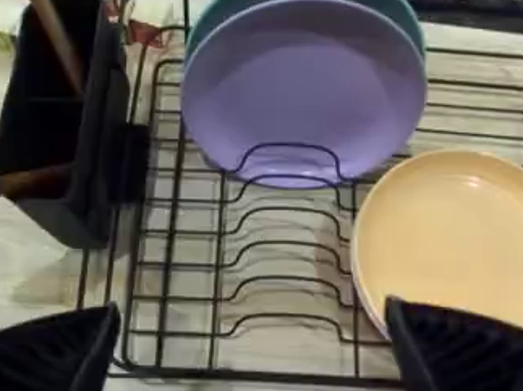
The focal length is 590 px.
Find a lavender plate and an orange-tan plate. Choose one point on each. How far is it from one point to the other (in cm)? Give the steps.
Lavender plate: pixel (305, 89), depth: about 43.8 cm
Orange-tan plate: pixel (471, 243), depth: about 46.4 cm
Difference across the image: about 17.5 cm
Depth difference = 46.4 - 43.8 = 2.6 cm
Total distance = sqrt(difference across the image^2 + depth difference^2) = sqrt(17.5^2 + 2.6^2) = 17.7 cm
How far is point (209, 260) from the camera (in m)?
0.48
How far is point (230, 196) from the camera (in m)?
0.50
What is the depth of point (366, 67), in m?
0.42
